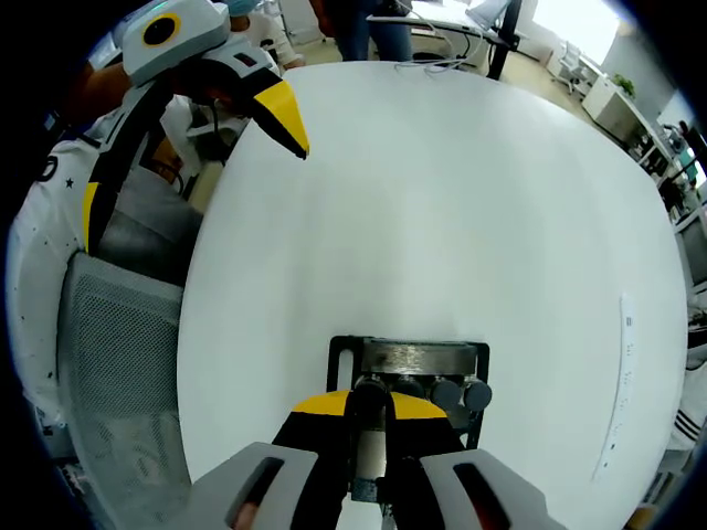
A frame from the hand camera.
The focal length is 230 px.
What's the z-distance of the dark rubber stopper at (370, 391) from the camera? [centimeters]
The dark rubber stopper at (370, 391) has a depth from the camera of 11.6 cm.
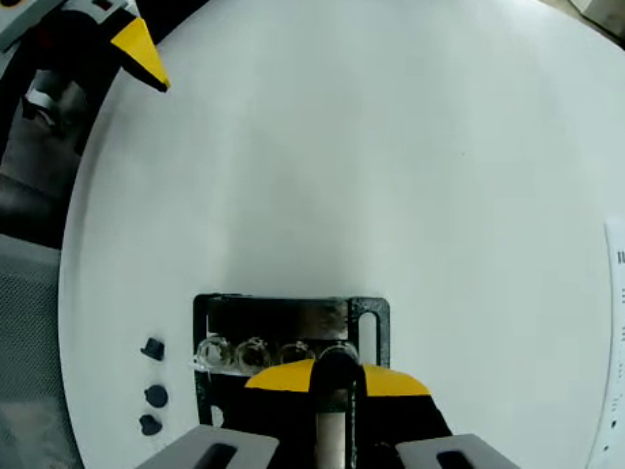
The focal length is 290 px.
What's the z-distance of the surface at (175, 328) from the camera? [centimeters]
The surface at (175, 328) has a depth from the camera of 19.4 cm.
